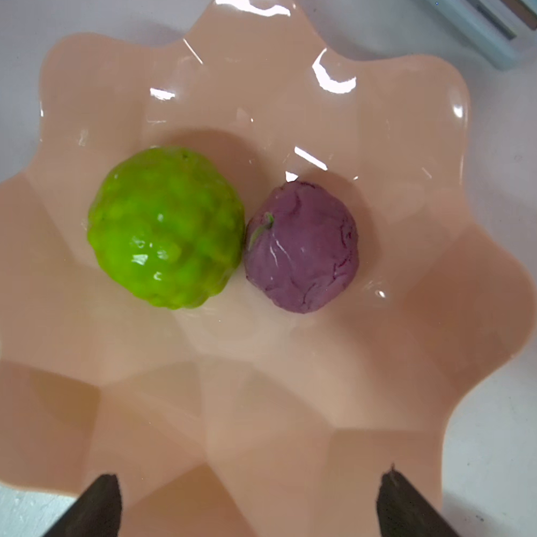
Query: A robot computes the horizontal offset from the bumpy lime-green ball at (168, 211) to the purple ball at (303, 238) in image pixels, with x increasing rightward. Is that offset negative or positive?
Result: Positive
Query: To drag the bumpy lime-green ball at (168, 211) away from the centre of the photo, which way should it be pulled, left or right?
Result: Left
